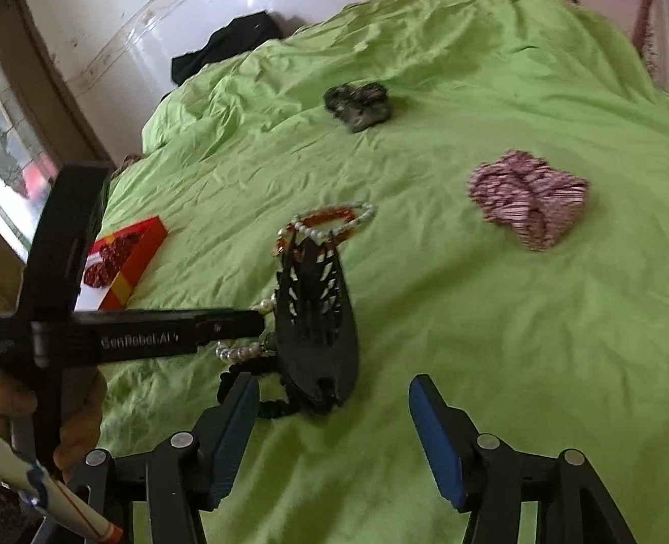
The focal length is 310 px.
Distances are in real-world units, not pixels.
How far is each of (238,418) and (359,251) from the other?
0.164m

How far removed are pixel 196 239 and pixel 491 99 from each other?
1.425 ft

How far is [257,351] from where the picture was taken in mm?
181

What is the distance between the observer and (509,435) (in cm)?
10.8

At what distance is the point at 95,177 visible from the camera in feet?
0.375

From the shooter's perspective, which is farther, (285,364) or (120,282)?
(120,282)

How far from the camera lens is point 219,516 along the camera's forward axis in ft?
0.372

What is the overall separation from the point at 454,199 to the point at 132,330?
0.789 ft

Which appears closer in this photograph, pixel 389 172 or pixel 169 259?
pixel 389 172

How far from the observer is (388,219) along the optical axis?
0.812 ft

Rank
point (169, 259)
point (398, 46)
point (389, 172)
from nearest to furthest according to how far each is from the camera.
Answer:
point (389, 172) → point (169, 259) → point (398, 46)

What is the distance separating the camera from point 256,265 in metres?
0.255

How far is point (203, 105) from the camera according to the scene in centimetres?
61.2

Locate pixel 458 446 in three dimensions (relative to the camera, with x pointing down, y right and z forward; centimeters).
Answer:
(4.6, 3.4, 7.0)

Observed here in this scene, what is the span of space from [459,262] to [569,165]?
0.172 m

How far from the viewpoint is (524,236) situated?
0.173m

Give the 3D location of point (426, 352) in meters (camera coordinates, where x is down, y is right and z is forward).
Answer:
(0.042, 0.048, 0.154)

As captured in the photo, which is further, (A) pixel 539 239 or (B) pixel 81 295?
(B) pixel 81 295

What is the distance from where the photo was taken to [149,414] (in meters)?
0.174

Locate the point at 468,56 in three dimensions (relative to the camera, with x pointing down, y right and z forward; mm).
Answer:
(-349, 211, 375)

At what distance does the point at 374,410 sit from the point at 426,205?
6.69 inches

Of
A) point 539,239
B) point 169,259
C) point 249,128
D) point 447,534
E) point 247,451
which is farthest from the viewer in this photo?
point 249,128

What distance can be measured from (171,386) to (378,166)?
277 millimetres
